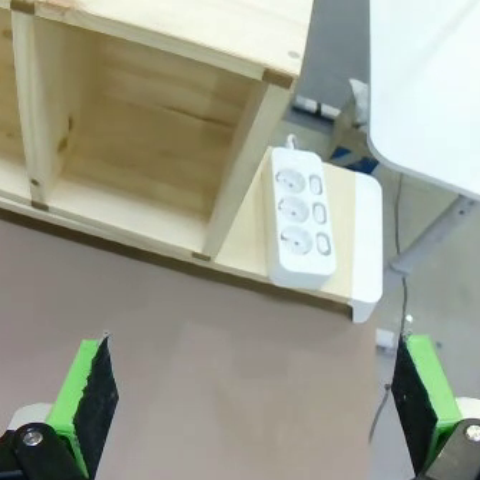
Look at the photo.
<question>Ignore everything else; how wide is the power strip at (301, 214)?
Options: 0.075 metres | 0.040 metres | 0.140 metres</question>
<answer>0.075 metres</answer>
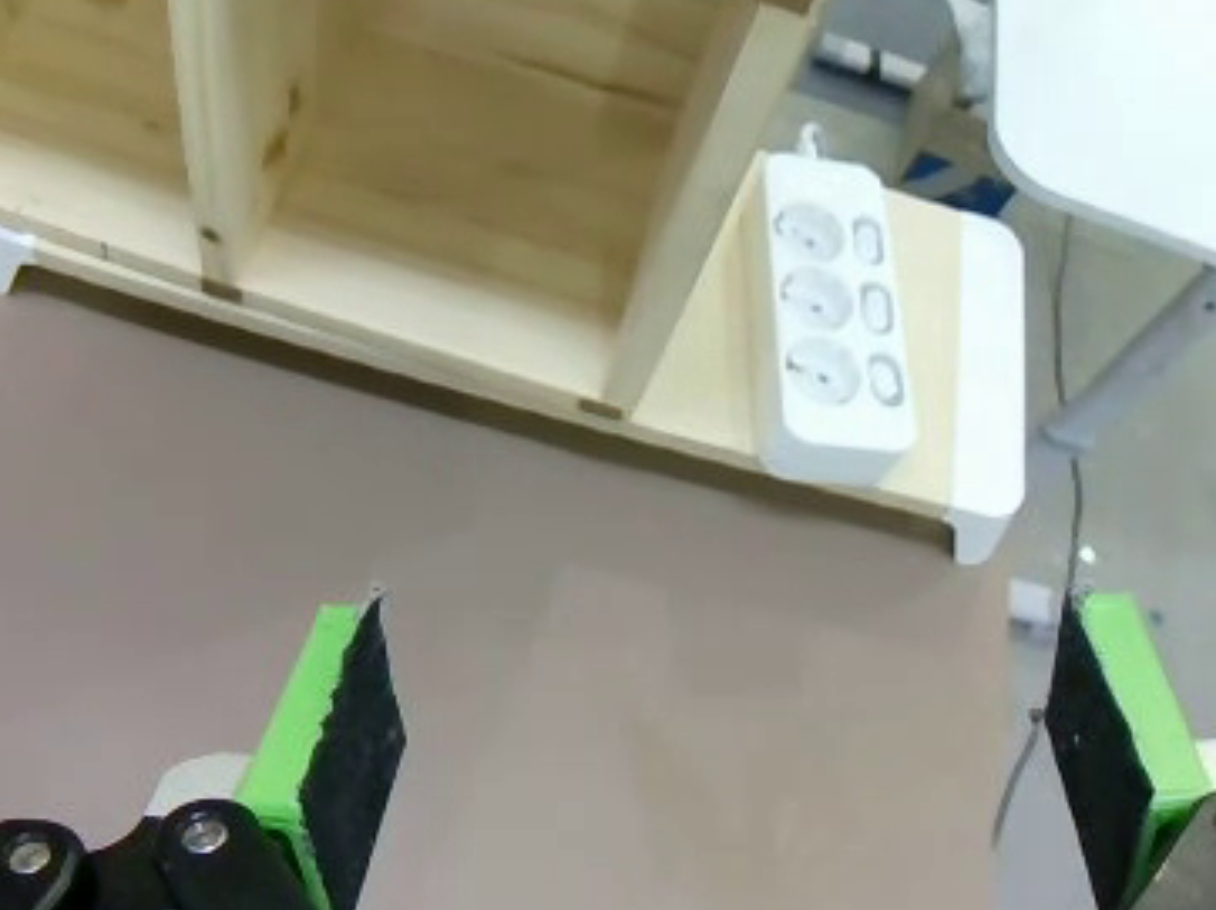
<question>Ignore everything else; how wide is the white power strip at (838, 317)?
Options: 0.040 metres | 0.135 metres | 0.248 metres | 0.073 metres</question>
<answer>0.073 metres</answer>
